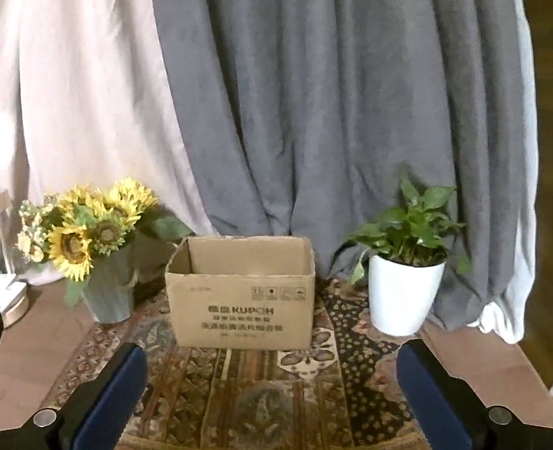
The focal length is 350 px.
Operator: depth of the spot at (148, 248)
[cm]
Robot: 73.4 centimetres
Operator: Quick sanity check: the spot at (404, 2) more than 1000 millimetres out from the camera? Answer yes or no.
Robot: no
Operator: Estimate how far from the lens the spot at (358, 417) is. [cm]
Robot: 41.6 centimetres
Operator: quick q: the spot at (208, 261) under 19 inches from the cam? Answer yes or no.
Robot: no
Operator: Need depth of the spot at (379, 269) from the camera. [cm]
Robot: 55.1 centimetres
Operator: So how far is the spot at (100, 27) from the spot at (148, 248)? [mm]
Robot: 490 millimetres
